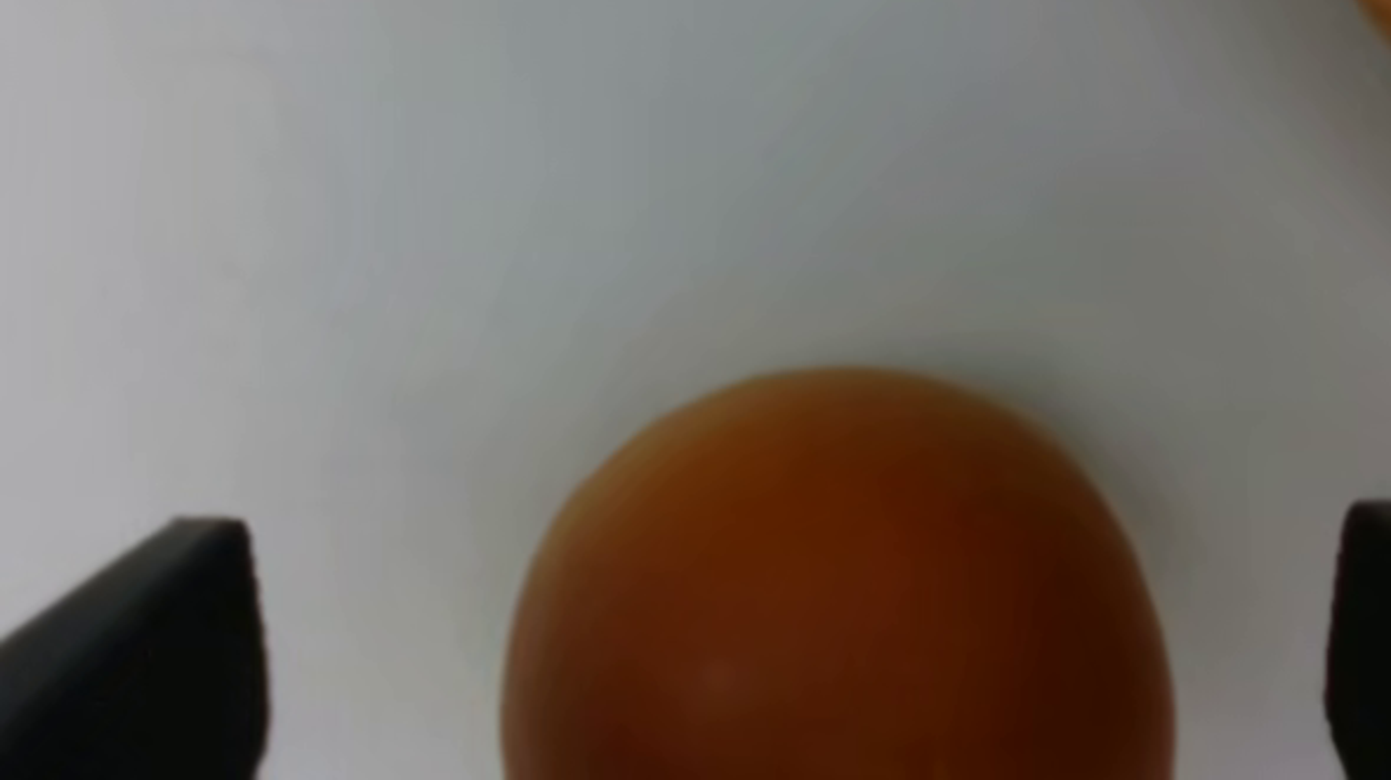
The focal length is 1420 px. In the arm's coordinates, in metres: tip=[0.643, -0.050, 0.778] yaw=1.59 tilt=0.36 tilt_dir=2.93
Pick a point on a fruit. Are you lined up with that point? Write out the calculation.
Fruit: at (838, 580)
Going straight down, the gripper lands at: (769, 504)
Error right in the picture ≈ 0.006 m
Error up in the picture ≈ -0.007 m
Picture right, in the arm's axes = (cos(yaw), sin(yaw)) = (cos(1.59), sin(1.59)) = (-0.019, 1.000)
Picture up, in the arm's axes = (-sin(yaw), cos(yaw)) = (-1.000, -0.019)
Move = error right × picture right + error up × picture up = 0.006 × (-0.019, 1.000) + (-0.007) × (-1.000, -0.019) = (0.007, 0.006) m
Target = tip + move = (0.643, -0.050) + (0.007, 0.006) = (0.650, -0.044) m
Length of the move = √(0.007² + 0.006²) = 0.009 m
Lined up (within 0.02 m)? 0.009 < 0.02, so yes
